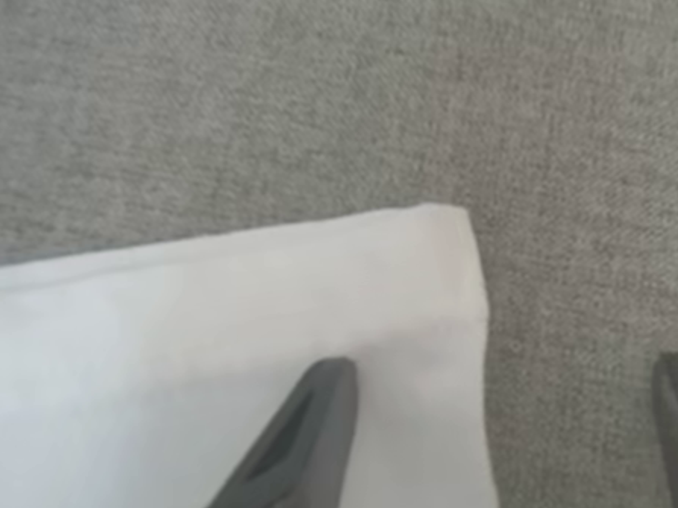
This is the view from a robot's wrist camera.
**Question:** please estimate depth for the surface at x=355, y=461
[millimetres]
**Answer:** The camera sees the surface at x=355, y=461 at a depth of 99 millimetres.

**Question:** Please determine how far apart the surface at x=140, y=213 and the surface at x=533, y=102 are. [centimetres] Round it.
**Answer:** The Euclidean distance from the surface at x=140, y=213 to the surface at x=533, y=102 measures 6 centimetres.

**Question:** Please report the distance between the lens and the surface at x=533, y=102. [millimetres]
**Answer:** Relative to the camera, the surface at x=533, y=102 sits at a depth of 114 millimetres.

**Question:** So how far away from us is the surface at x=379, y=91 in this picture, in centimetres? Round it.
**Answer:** From the viewpoint of this photo, the surface at x=379, y=91 is 12 centimetres away.

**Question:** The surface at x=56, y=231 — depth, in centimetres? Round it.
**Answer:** From the viewpoint of this photo, the surface at x=56, y=231 is 12 centimetres away.

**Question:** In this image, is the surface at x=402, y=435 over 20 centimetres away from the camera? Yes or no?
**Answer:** no

